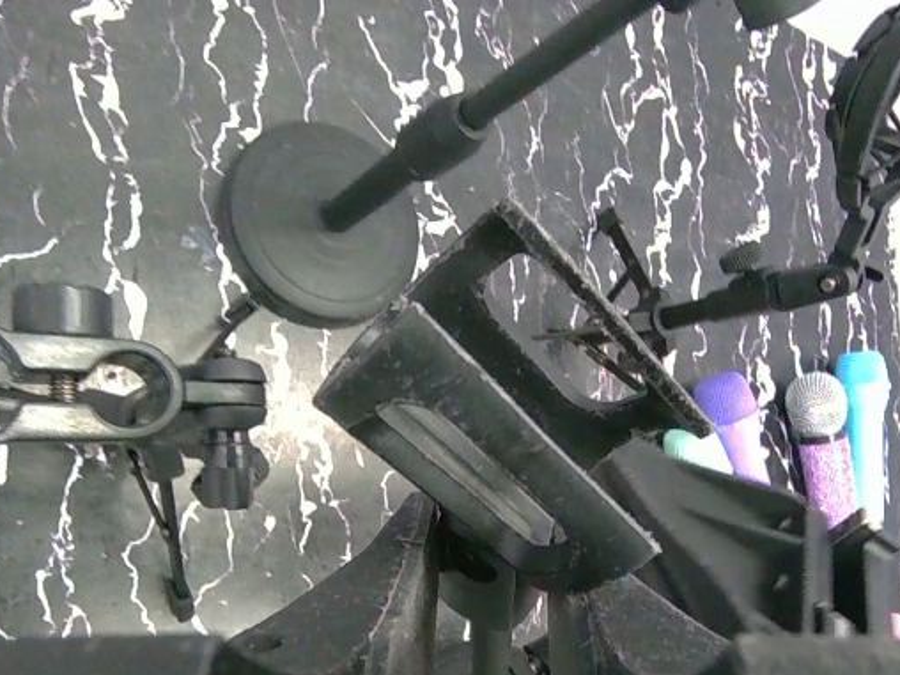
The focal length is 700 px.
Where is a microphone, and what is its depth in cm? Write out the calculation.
Pixel: (817, 394)
Edge pixels: (799, 455), (849, 443)
Apparent size = √((849 − 799)² + (455 − 443)²) = 51 px
Real size ≈ 4.3 cm
Depth = focal length × real size ÷ apparent size = 700 × 4.3 ÷ 51 = 59.0 cm
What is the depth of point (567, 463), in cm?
9.7
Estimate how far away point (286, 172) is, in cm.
35.3
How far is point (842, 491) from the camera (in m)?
0.608
